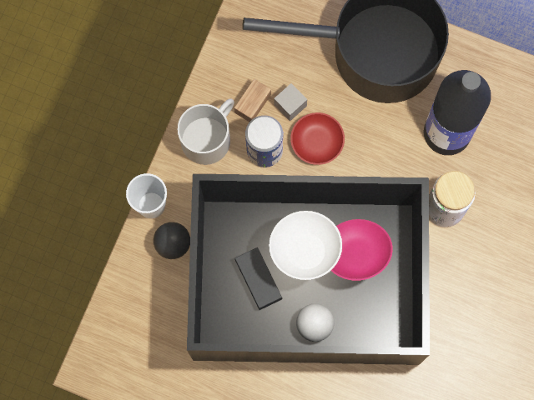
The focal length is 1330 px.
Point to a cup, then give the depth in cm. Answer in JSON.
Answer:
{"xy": [147, 195], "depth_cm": 242.6}

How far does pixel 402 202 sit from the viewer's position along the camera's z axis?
239.3cm

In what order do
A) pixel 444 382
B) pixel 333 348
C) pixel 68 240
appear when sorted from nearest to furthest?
pixel 333 348 < pixel 444 382 < pixel 68 240

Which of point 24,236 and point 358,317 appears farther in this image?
point 24,236

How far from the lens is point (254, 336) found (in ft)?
7.773

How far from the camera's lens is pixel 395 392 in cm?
234.8

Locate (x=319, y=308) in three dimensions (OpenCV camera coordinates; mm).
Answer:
(92, 189, 2321)

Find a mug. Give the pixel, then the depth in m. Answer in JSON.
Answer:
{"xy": [205, 132], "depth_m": 2.451}

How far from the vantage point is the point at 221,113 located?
7.795 feet

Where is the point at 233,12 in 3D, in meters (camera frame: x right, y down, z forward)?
(-0.063, -0.353, 2.506)

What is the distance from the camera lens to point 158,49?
3.475 meters

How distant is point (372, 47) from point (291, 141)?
0.786 ft

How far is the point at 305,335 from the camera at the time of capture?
2.320m

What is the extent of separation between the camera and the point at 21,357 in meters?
3.303

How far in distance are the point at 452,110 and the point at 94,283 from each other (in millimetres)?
1401

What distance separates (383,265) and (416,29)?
1.580 feet

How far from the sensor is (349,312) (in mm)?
2377

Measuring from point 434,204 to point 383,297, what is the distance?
199 mm

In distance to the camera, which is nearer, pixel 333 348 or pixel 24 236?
pixel 333 348
